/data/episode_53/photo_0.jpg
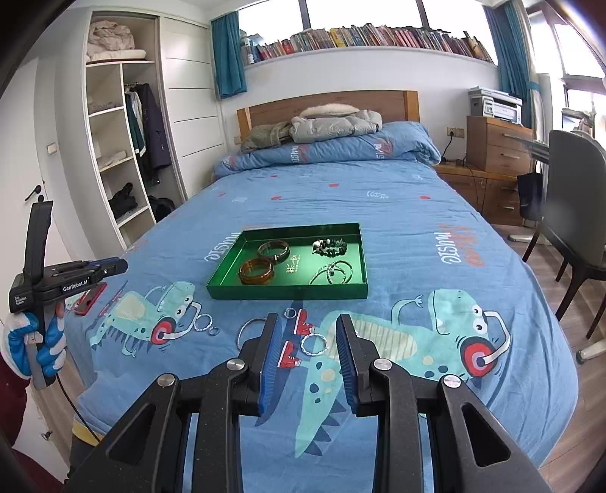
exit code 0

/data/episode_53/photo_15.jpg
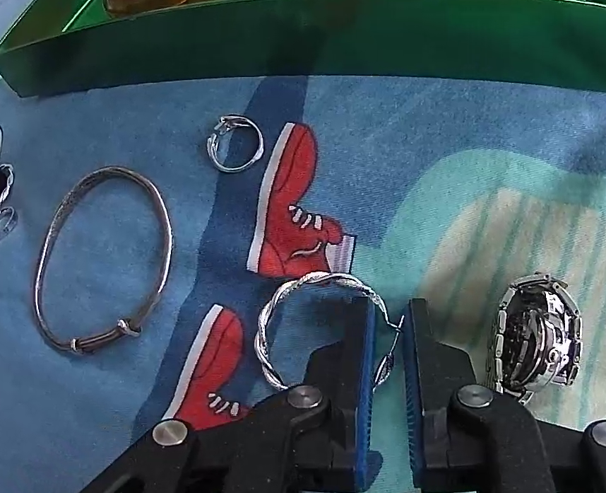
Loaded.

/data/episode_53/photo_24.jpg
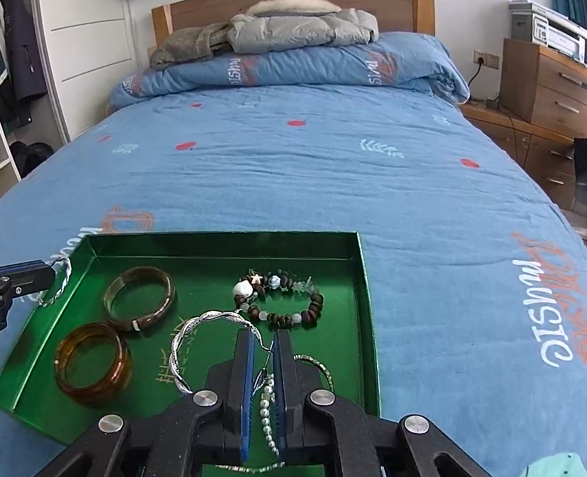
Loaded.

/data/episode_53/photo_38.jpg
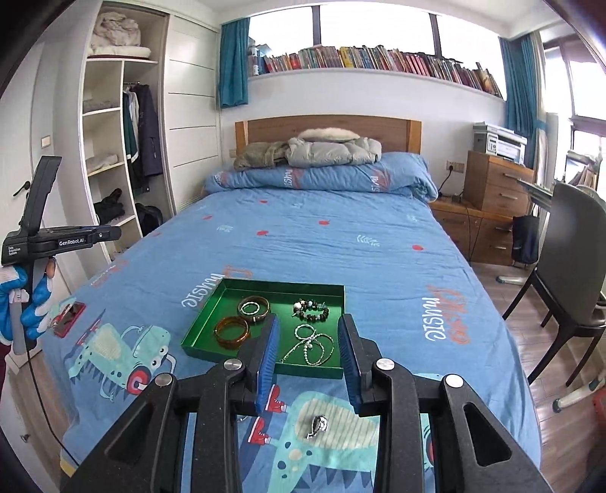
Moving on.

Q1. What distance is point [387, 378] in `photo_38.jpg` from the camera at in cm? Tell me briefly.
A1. About 7.0 cm from the camera.

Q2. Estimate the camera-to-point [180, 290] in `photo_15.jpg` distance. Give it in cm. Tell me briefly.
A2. Estimated at 12.8 cm.

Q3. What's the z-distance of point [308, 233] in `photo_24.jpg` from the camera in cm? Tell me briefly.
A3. It's 28.2 cm away.

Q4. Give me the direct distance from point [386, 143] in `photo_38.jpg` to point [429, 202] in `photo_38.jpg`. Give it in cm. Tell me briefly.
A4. Around 62.2 cm.

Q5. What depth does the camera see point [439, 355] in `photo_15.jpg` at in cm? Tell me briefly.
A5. Depth: 8.9 cm.

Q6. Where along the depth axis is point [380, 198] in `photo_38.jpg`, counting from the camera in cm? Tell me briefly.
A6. 129.7 cm from the camera.

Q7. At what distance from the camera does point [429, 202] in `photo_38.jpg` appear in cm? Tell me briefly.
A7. 135.6 cm.

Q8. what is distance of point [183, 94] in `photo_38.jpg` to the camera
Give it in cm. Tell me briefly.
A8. Looks like 131.1 cm.

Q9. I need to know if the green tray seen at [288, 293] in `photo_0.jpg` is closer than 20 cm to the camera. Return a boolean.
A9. false

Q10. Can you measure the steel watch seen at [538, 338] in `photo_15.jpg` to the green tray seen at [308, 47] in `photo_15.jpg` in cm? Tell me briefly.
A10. approx 11.3 cm

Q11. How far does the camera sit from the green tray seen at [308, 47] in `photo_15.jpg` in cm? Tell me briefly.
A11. It's roughly 13.5 cm from the lens.

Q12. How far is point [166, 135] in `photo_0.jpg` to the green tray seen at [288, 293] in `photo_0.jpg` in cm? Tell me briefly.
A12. Just about 171.7 cm.

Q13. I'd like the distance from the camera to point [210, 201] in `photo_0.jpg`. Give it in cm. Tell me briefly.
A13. I'd estimate 106.0 cm.

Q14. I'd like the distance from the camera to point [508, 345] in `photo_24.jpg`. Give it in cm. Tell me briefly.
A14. 20.8 cm or so.

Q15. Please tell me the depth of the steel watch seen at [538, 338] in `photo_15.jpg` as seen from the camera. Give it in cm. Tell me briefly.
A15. Around 8.9 cm.

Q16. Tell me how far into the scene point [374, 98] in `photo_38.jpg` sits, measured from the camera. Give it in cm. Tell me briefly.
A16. The camera is 150.2 cm from point [374, 98] in `photo_38.jpg`.

